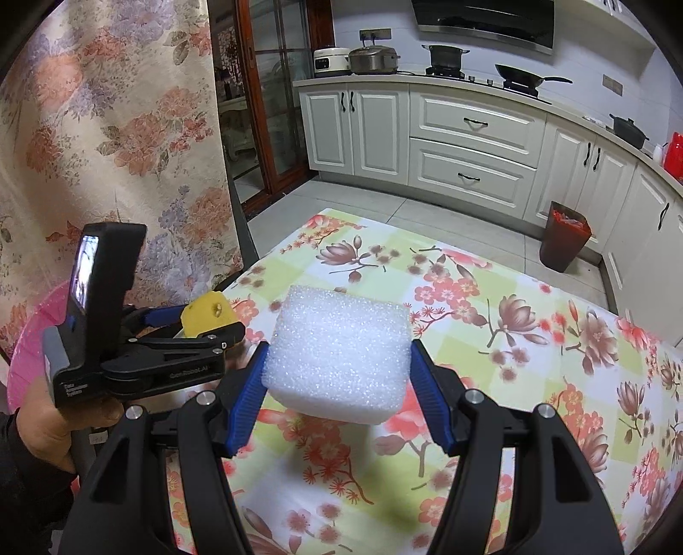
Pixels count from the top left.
How far from the camera would you say point (257, 465) is (millimeters)? Tell me briefly.
157 mm from the camera.
Measured from the camera, is point (296, 155) farther than point (412, 132)?
yes
How much distance lies between point (330, 434) and point (251, 457), point to point (millimeters)? Tell me briefly.
Around 66 mm.
Does point (271, 324) fall at a range of less than 140 mm from the camera?
no
